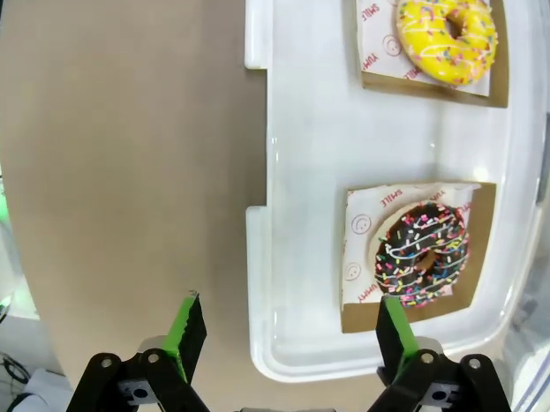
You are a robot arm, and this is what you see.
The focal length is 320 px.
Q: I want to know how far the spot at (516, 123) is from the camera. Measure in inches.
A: ~9.8 inches
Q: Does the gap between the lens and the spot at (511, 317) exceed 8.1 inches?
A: Yes
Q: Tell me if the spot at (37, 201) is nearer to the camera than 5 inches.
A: No
